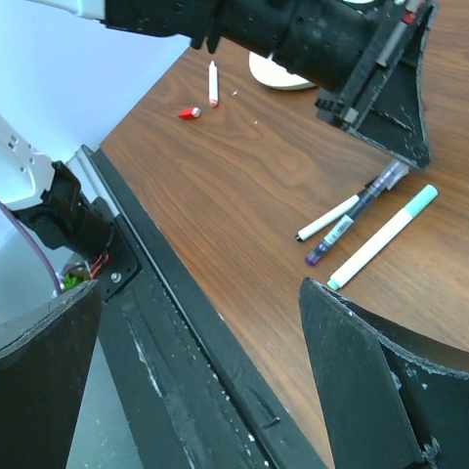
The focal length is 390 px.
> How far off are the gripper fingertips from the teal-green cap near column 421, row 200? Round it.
27 centimetres
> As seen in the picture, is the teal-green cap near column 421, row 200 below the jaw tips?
nope
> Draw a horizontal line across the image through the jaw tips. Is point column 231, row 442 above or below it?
below
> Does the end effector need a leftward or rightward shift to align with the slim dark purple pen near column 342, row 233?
right
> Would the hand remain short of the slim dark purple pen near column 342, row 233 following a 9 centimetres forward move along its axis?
yep
